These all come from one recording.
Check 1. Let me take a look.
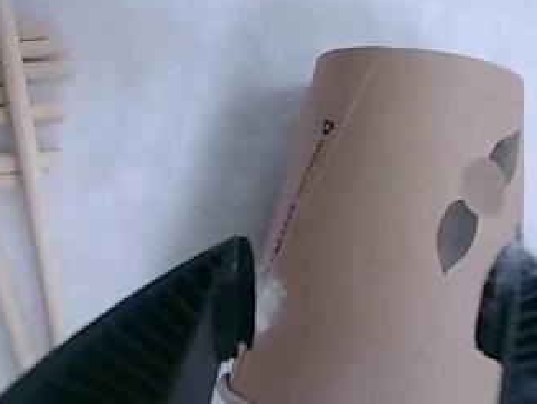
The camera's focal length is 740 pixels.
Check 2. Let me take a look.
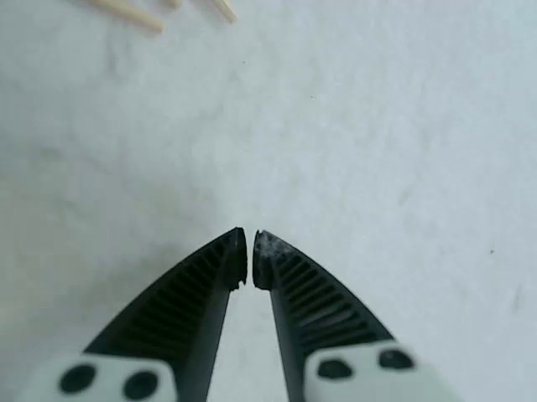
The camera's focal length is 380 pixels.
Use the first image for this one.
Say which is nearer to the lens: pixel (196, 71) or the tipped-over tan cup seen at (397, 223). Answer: The tipped-over tan cup seen at (397, 223)
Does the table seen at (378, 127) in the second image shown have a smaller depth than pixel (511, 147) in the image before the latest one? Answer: No
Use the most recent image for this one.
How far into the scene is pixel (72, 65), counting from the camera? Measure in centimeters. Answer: 15 centimetres
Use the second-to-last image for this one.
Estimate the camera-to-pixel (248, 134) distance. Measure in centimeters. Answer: 21 centimetres
